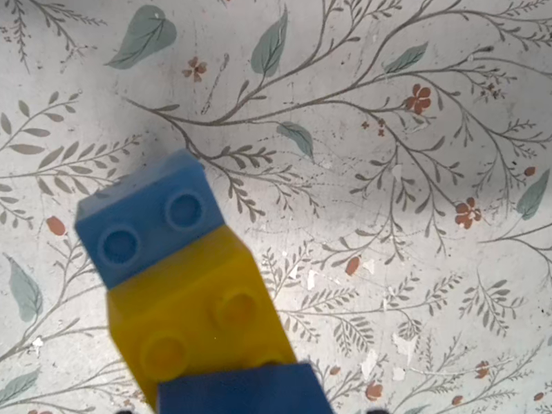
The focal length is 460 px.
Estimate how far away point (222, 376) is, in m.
0.090
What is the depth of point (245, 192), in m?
0.235
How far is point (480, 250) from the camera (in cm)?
28.7
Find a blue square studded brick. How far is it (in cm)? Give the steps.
Position in the image: (148, 215)
Endpoints: (86, 249), (209, 185)
Span in pixels = √((209 − 86)² + (249 − 185)²) = 139 px
Actual span ≈ 3.0 cm
Depth = focal length × actual span / span in pixels = 460 × 3.0 / 139 = 9.9 cm
